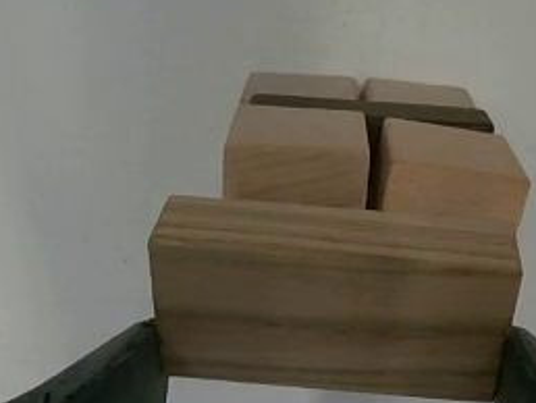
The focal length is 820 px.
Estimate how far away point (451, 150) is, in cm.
17.7
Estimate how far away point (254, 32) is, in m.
0.23
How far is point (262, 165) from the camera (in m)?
0.17
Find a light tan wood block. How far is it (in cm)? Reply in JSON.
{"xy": [304, 296], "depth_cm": 13.7}
